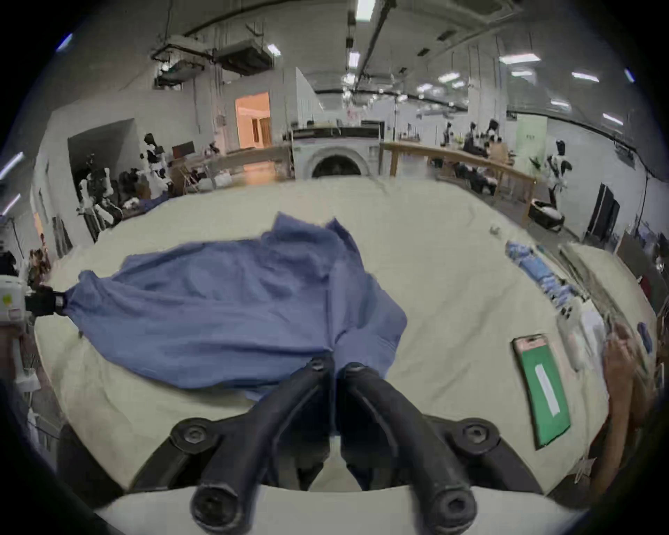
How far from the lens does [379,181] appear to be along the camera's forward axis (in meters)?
0.786

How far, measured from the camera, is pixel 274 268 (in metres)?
0.300

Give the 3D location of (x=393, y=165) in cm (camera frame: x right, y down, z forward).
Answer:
(41.8, -72.3, 123.9)

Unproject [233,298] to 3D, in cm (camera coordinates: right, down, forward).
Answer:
(-14.3, 4.4, 25.6)

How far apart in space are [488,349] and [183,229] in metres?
0.769

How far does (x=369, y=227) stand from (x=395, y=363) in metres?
0.314

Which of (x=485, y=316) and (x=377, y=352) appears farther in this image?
(x=485, y=316)

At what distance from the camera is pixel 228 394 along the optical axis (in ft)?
0.459

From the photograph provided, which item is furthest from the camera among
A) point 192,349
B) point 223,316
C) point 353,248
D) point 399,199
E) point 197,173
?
point 197,173

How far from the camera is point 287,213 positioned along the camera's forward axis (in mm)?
516

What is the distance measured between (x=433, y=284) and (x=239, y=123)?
697.0 centimetres

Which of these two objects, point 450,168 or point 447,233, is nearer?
point 447,233

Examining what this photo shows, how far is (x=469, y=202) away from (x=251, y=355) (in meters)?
0.831

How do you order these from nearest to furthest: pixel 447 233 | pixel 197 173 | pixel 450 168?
1. pixel 447 233
2. pixel 197 173
3. pixel 450 168

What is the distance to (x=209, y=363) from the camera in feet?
0.469

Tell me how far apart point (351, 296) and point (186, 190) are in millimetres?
5053

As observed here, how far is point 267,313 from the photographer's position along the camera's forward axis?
194mm

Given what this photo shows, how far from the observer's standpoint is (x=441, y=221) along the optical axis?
47.5cm

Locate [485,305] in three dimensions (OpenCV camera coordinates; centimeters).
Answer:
(23.2, 5.9, 24.4)

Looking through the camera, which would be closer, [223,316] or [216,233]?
[223,316]

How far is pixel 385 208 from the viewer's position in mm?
534

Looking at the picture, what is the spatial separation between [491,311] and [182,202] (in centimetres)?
124.5

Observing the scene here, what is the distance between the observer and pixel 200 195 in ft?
2.813
